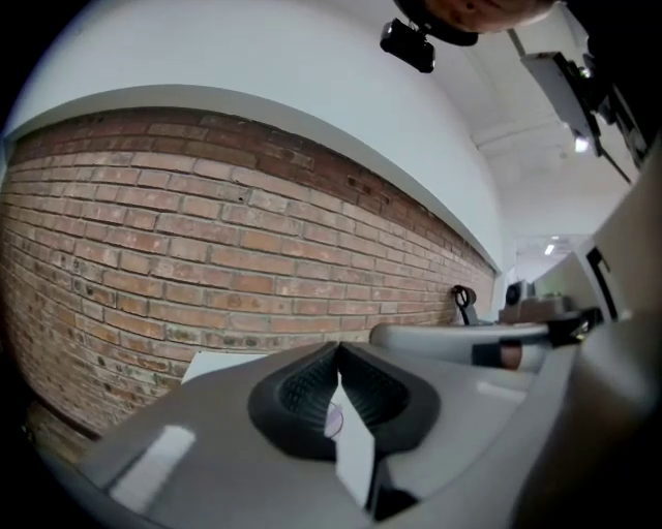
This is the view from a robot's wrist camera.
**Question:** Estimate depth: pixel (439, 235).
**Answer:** approx. 32.7 in

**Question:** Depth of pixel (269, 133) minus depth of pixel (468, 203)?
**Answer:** approx. -16.0 in

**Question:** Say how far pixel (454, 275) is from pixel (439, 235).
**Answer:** approx. 14.8 in

